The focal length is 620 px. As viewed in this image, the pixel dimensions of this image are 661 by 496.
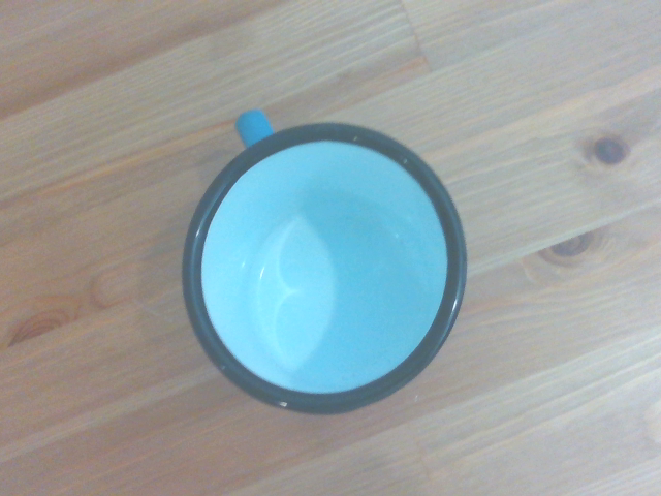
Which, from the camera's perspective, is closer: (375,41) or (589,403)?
(589,403)

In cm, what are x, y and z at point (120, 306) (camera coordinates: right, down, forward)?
(-9.3, 2.3, 28.2)

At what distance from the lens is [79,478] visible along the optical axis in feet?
0.886

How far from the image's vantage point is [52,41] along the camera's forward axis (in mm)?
309

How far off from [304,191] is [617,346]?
0.144 m

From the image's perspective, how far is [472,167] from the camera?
0.279 metres

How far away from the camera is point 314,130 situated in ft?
0.675

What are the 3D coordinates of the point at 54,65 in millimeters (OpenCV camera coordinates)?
(-133, -92, 307)

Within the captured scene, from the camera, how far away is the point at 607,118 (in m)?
0.278

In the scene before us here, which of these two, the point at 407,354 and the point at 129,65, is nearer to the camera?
the point at 407,354

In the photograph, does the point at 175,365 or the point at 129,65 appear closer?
the point at 175,365

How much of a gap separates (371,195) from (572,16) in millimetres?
130

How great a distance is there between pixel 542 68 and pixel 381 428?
175 mm

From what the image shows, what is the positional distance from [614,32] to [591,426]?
0.570ft

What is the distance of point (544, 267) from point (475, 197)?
42 millimetres

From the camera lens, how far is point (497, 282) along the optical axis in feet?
0.883

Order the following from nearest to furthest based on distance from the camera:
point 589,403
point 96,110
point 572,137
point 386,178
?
point 386,178, point 589,403, point 572,137, point 96,110

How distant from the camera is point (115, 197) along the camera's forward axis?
292mm

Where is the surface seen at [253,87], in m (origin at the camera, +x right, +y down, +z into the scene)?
(-0.035, -0.079, 0.295)

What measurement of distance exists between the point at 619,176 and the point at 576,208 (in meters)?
0.023

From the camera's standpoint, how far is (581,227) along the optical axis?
0.270m

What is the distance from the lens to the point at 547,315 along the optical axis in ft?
0.869

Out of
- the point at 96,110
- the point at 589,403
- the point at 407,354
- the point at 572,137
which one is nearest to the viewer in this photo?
the point at 407,354
